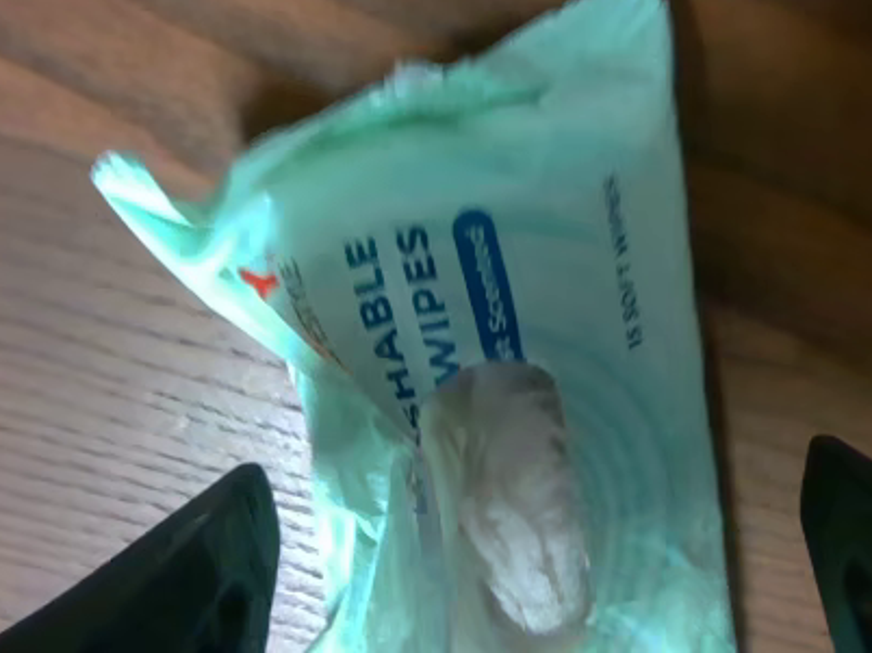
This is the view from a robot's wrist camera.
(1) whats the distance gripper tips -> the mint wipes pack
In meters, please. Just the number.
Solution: 0.04
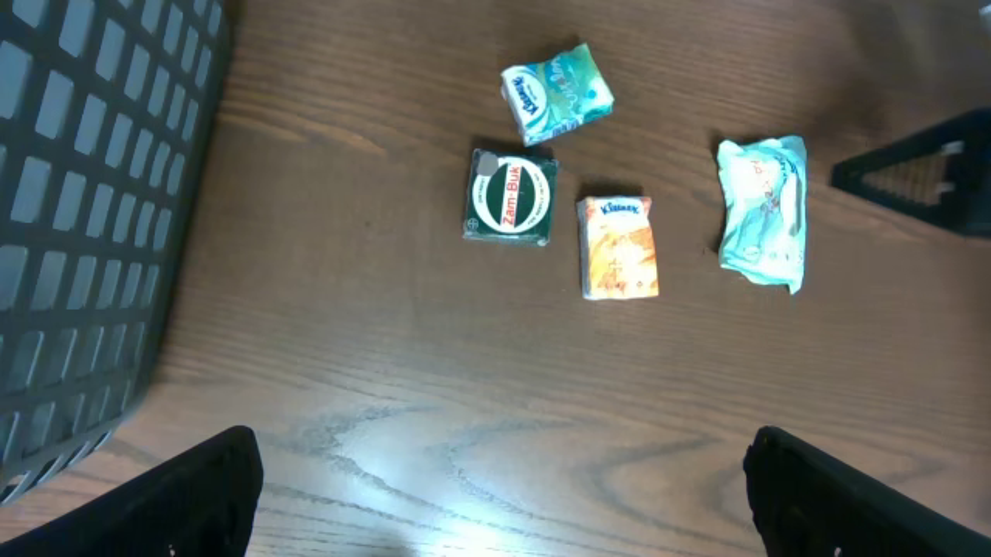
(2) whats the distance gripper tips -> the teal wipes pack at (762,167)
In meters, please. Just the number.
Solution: 0.37
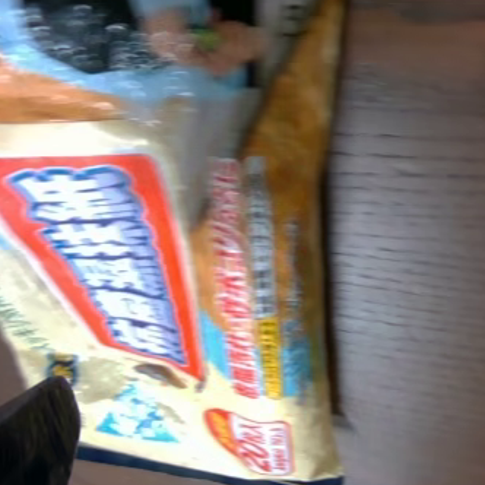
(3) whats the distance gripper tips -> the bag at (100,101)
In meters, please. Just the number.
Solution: 0.07
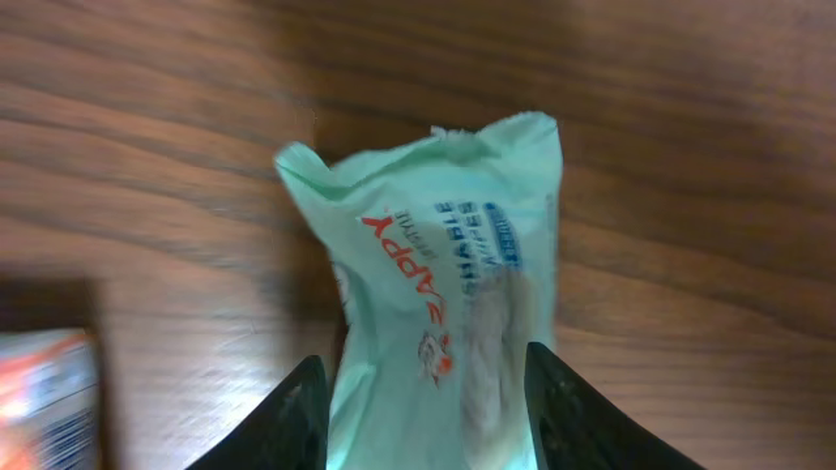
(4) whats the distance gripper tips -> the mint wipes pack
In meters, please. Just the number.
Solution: 0.05
